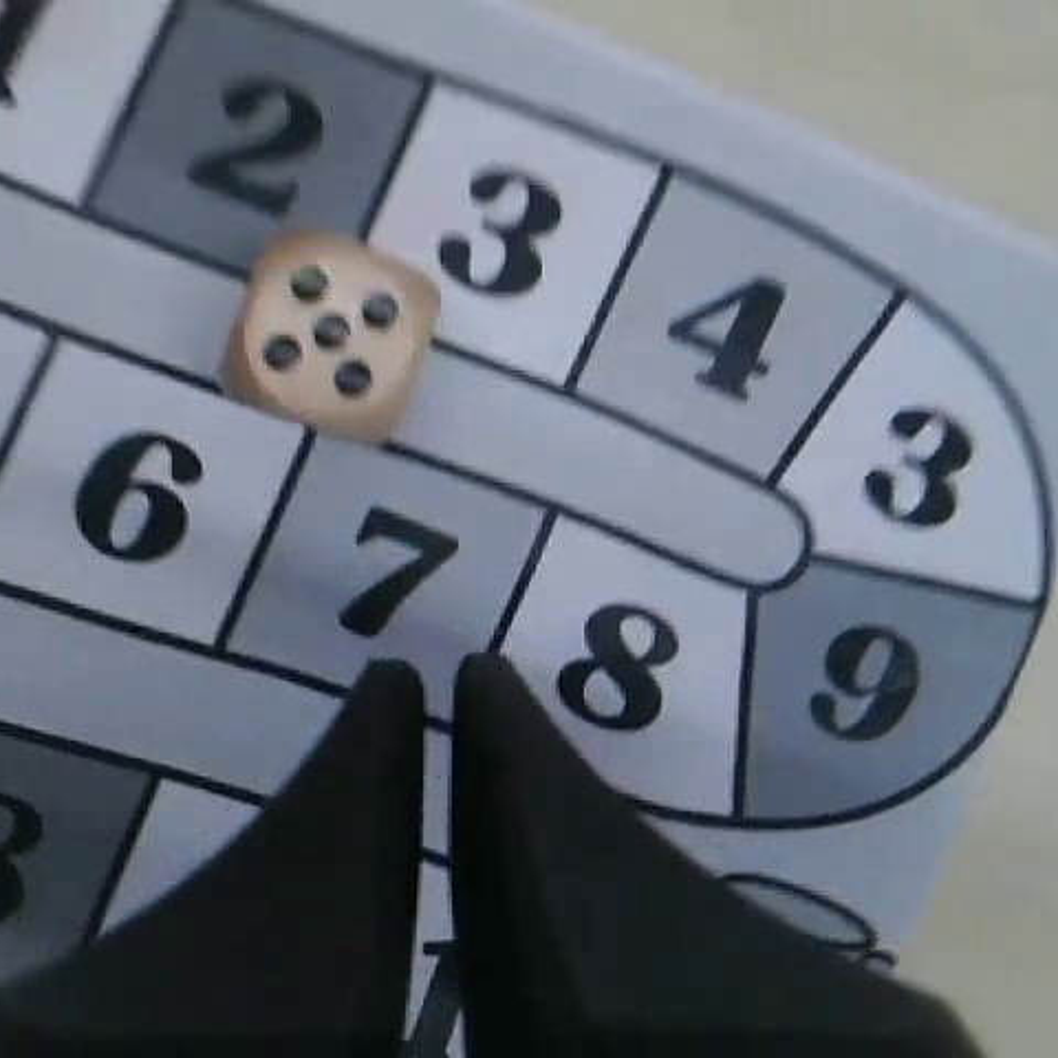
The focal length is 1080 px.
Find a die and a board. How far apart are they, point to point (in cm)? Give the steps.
Die: pixel (329, 342), depth ≈ 16.3 cm
Board: pixel (741, 461), depth ≈ 19.9 cm
Difference across the image ≈ 7.5 cm
Depth difference = 19.9 - 16.3 = 3.6 cm
Total distance = sqrt(difference across the image^2 + depth difference^2) = sqrt(7.5^2 + 3.6^2) = 8.3 cm
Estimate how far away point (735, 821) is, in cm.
20.0
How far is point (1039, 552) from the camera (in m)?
0.206
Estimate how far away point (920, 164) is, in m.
0.204
